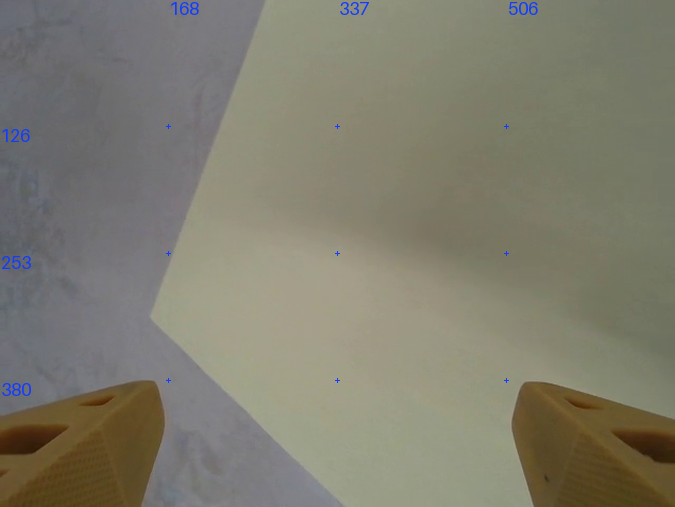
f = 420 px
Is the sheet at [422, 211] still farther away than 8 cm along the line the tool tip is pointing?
no

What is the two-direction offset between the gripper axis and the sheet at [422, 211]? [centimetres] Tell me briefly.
It needs 2.8 cm right and 2.1 cm up.

